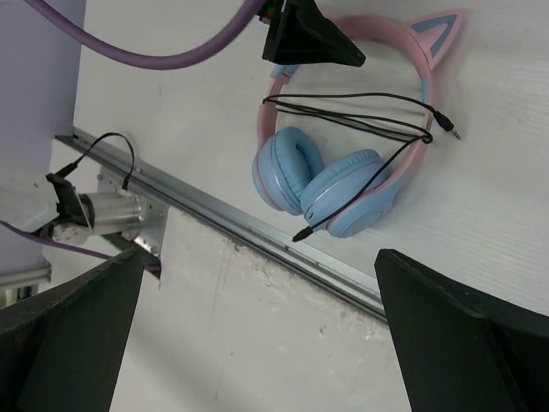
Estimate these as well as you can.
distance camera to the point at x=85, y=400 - 10.1 centimetres
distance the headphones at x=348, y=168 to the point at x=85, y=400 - 27.7 centimetres
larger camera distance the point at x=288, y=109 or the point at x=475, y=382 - The point at x=288, y=109
